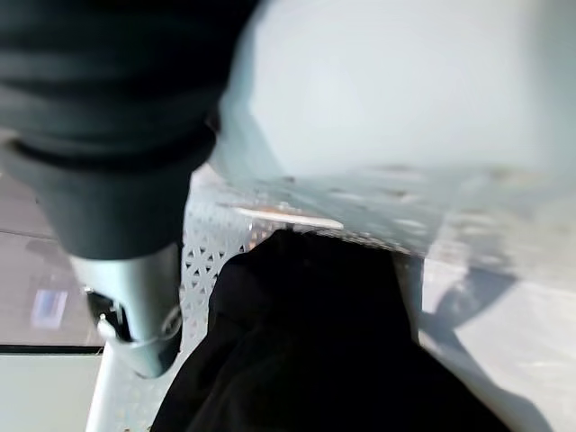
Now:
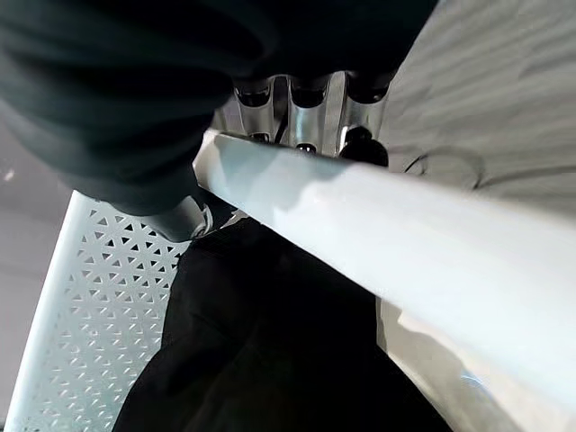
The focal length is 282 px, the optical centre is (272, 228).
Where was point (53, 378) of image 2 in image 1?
out of view
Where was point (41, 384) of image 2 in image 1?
out of view
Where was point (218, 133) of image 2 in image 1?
moved
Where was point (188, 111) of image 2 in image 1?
on the gripper
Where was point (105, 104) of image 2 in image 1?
on the gripper
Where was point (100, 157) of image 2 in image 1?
on the gripper
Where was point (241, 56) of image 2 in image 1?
on the gripper
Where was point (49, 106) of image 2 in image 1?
on the gripper
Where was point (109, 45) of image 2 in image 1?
on the gripper
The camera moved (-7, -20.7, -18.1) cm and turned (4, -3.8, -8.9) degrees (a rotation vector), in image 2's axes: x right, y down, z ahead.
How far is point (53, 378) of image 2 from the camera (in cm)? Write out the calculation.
In image 1: out of view, so can't triangulate
Estimated depth ≈ 22.1 cm
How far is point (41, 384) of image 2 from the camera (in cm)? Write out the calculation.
In image 1: out of view, so can't triangulate
Estimated depth ≈ 21.7 cm
